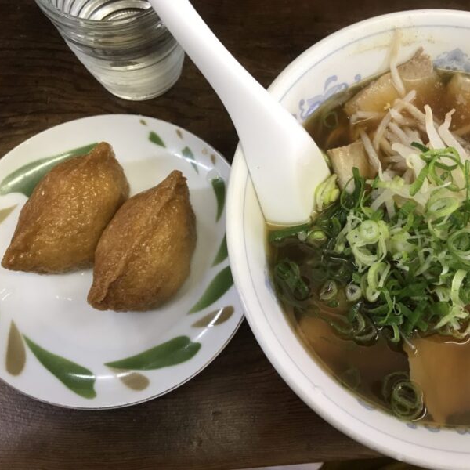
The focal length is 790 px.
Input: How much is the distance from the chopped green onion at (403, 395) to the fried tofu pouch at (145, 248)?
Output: Close to 15.8 cm.
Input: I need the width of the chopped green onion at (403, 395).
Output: Something like 1.6 cm.
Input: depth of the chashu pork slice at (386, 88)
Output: 42.6 cm, roughly.
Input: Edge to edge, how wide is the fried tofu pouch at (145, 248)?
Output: Maybe 5.1 cm.
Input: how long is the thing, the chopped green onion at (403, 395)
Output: Looks like 2.5 cm.
